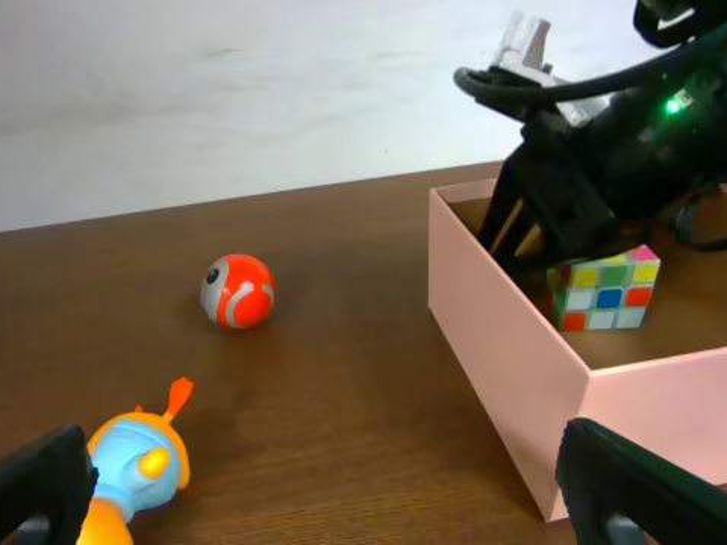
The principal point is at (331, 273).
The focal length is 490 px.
Along the camera's axes (x right, y down, z forward), how many cm is the red ball from the gripper's fingertips in x, in y, and in z? Make each value positive if it lies on that axis's positive side of the fingertips.
Answer:
-6.9, -2.8, 28.2
What translation, in cm, carries the fingertip point onto the orange-and-blue toy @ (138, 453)? Express it along the camera axes: x right, y down, z forward.
Answer:
-9.7, 5.7, 15.3
